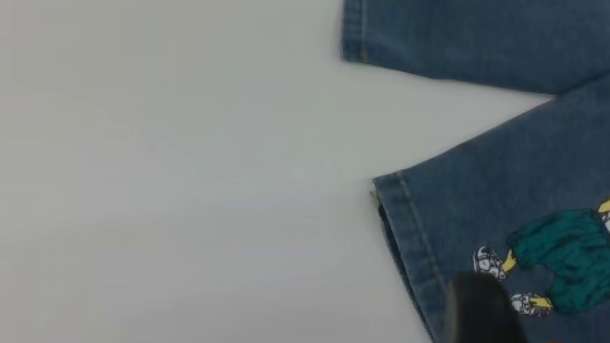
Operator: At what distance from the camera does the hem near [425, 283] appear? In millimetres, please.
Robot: 462
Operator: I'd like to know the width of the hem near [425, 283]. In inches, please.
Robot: 0.9
